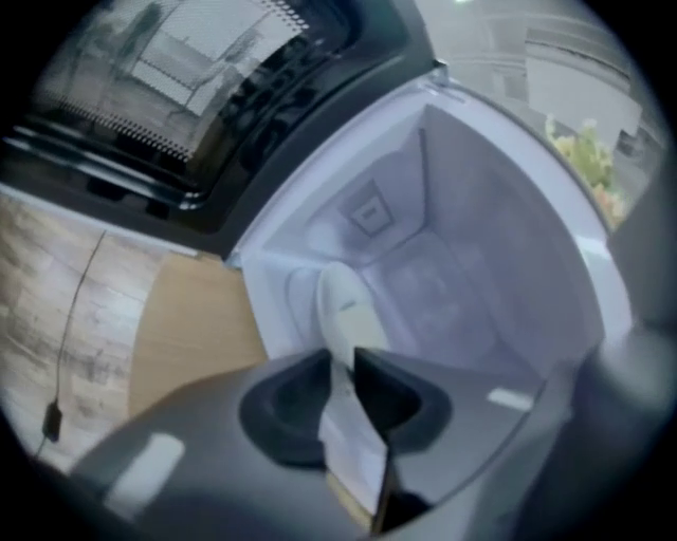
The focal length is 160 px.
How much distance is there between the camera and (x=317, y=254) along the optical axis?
181 millimetres

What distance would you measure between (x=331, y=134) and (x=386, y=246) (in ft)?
0.798

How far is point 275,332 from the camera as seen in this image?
11.2cm

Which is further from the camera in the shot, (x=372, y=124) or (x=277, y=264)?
(x=277, y=264)

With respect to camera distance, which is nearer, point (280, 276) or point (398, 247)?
point (280, 276)

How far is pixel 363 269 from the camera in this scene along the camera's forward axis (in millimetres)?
338

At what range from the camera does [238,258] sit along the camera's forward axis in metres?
0.138

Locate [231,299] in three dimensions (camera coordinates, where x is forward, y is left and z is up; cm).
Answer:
(13.3, 10.3, -2.8)

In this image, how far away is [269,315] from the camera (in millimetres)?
118

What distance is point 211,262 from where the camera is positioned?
0.132 meters

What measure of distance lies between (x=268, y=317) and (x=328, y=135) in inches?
5.47

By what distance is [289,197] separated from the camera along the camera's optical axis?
11.1 cm

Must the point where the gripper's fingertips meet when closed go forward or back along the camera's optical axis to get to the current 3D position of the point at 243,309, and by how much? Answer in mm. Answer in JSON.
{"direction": "forward", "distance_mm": 28}

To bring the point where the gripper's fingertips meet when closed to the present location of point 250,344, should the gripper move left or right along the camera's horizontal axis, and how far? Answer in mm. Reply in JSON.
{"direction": "left", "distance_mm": 87}

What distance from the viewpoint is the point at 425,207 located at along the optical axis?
212 millimetres

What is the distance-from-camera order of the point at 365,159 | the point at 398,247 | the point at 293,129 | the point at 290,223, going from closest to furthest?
the point at 293,129
the point at 365,159
the point at 290,223
the point at 398,247

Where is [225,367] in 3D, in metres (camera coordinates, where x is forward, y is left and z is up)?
(0.096, 0.088, -0.075)

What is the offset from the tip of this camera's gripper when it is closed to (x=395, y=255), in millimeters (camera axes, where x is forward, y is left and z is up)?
(200, -103, 84)

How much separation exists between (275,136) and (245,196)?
0.045 meters

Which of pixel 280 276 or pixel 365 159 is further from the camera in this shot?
pixel 280 276

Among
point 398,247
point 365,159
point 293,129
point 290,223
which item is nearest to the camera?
point 293,129

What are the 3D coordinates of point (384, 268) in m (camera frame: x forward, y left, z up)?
(0.321, -0.092, 0.003)

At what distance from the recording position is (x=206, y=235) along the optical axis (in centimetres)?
10.6

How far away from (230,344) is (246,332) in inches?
0.80

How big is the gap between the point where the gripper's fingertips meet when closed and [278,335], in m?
0.054

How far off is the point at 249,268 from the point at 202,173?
86 millimetres
